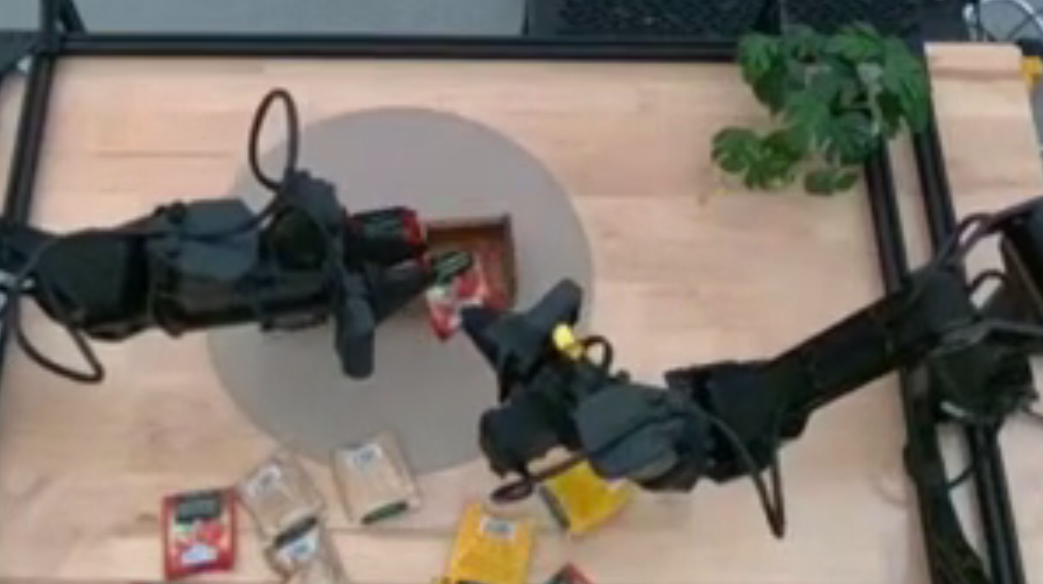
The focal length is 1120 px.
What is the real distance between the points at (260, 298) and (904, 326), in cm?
44.2
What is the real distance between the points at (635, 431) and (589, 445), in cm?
9.5
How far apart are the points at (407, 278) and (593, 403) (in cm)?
16.8
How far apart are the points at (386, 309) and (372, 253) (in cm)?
5.6
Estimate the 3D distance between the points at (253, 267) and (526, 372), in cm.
21.7
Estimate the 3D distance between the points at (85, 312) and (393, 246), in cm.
24.3
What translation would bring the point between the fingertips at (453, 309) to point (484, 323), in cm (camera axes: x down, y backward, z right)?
0.9, 2.3, 2.4
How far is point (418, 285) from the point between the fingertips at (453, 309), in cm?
4.4
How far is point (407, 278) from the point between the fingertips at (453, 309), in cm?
5.8
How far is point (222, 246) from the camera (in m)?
0.752
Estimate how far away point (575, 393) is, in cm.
82.1
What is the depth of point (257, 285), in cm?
82.6
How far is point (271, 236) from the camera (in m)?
0.850
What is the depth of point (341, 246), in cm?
89.1
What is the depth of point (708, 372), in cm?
80.3
